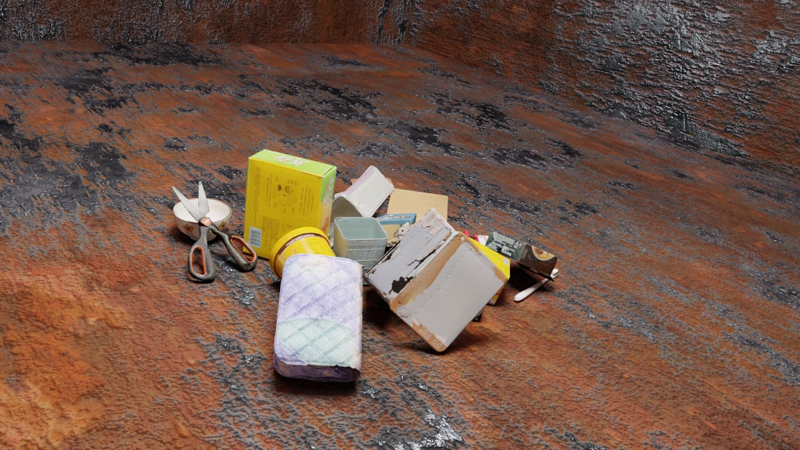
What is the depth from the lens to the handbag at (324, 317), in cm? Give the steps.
Edges: (318, 254), (318, 380)
Physical size parallel to the image plane ~ 19.8 cm
Apparent size = 380 - 254 = 126 px
Focal length ~ 570 px
Distance from the camera = focal length * physical size / apparent size = 570 * 19.8 / 126 = 89.6 cm
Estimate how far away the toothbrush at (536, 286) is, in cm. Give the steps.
Edges: (514, 300), (558, 270)
Physical size parallel to the image plane ~ 11.3 cm
Apparent size = sqrt((558 - 514)**2 + (300 - 270)**2) = 53 px
Distance from the camera = focal length * physical size / apparent size = 570 * 11.3 / 53 = 121.5 cm
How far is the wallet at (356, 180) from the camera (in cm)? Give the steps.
Edges: (351, 178), (391, 192)
Physical size parallel to the image plane ~ 11.4 cm
Apparent size = sqrt((391 - 351)**2 + (192 - 178)**2) = 42 px
Distance from the camera = focal length * physical size / apparent size = 570 * 11.4 / 42 = 154.7 cm
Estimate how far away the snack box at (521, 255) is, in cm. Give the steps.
Edges: (487, 239), (554, 268)
Physical size parallel to the image plane ~ 15.4 cm
Apparent size = sqrt((554 - 487)**2 + (268 - 239)**2) = 73 px
Distance from the camera = focal length * physical size / apparent size = 570 * 15.4 / 73 = 120.2 cm
